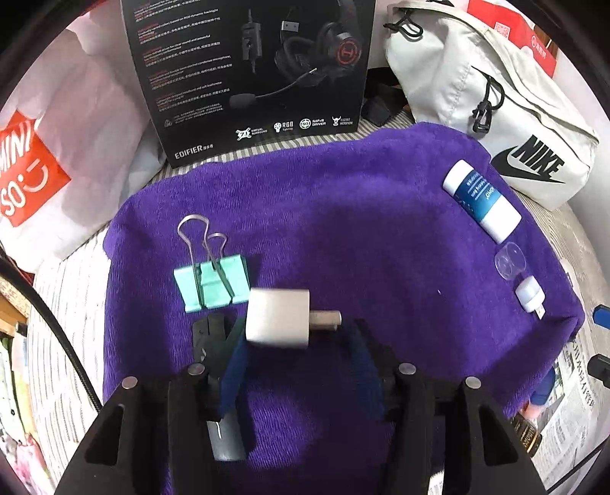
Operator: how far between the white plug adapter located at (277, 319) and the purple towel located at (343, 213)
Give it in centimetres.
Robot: About 9.6cm
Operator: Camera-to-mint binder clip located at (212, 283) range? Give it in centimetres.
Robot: About 12.4cm
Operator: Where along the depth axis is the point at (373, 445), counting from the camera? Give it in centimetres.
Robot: About 9.3cm
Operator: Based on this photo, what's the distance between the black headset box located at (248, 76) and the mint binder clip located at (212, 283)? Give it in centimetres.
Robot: About 17.2cm
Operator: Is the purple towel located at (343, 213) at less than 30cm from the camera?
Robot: Yes
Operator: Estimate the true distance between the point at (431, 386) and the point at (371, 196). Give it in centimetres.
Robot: About 14.5cm
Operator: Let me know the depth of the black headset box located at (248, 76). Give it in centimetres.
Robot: About 14.8cm
